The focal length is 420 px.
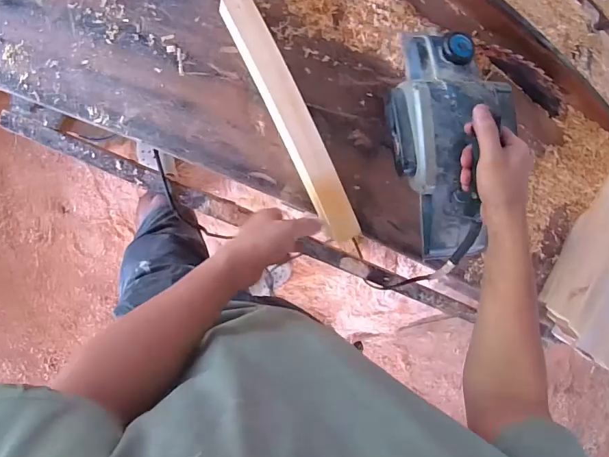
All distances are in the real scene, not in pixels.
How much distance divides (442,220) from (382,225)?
0.352 feet

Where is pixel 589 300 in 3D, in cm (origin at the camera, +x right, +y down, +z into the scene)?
(52.2, 12.2, 62.9)

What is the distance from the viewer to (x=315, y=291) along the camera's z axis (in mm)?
1394

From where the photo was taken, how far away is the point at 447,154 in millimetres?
526

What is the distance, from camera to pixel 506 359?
1.270 ft

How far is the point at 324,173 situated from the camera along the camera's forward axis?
56.1 centimetres

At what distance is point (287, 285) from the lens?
1.368 metres

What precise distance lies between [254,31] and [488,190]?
1.149 feet

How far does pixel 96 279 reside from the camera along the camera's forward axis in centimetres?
122.5

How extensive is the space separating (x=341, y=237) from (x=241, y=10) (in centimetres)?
33.8

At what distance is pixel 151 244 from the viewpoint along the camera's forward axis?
61.9 cm

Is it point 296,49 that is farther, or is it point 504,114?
point 296,49

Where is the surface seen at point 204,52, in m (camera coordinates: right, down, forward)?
(-0.137, -0.248, 0.542)

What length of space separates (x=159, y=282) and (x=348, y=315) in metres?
0.970

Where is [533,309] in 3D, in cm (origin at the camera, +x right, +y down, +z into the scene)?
(25.5, 8.6, 41.0)

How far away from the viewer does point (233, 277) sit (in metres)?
0.469

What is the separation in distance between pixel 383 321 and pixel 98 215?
1027 mm

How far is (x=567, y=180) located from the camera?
0.721 meters

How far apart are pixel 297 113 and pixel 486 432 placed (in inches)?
17.51
